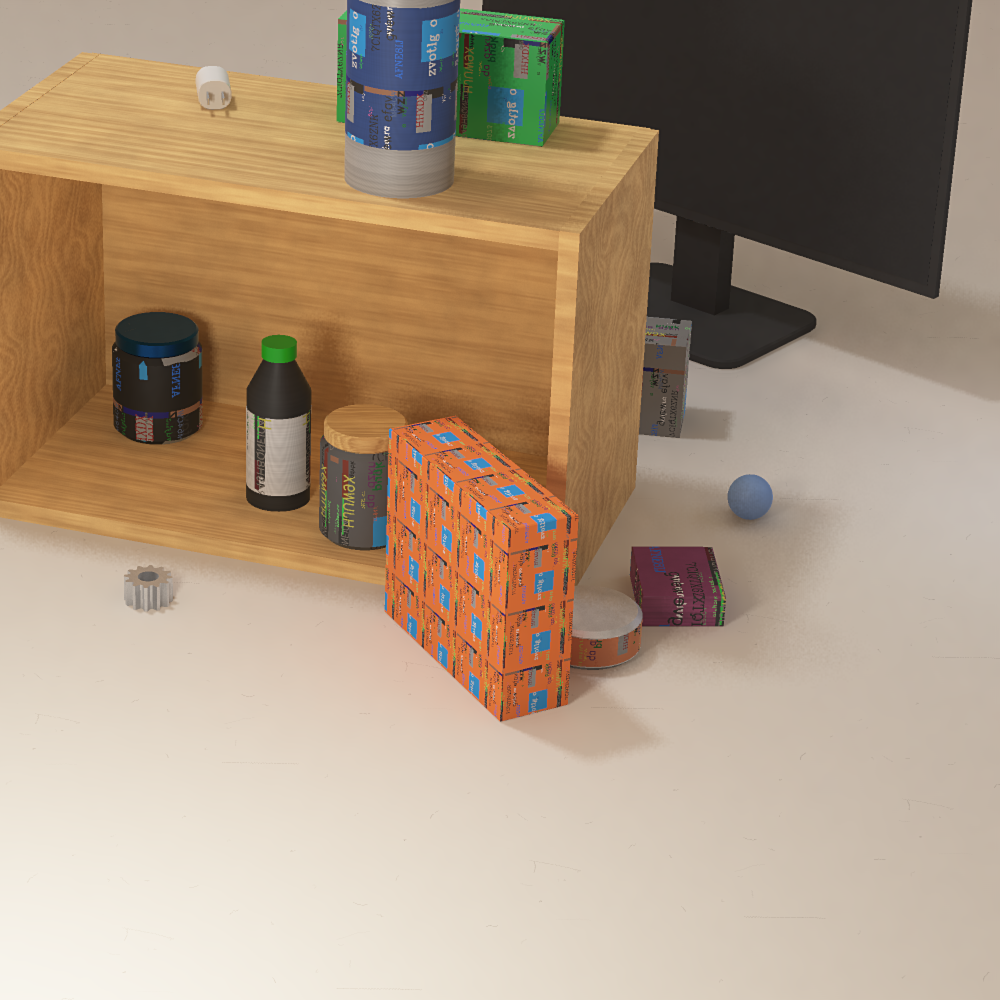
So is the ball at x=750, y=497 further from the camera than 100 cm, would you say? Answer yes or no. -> Yes.
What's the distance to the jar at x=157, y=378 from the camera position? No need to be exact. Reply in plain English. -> Depth: 263 cm.
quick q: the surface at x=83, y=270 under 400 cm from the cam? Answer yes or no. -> Yes.
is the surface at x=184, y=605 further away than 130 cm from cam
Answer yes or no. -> Yes.
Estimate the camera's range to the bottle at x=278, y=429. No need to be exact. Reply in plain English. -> About 252 cm from the camera.
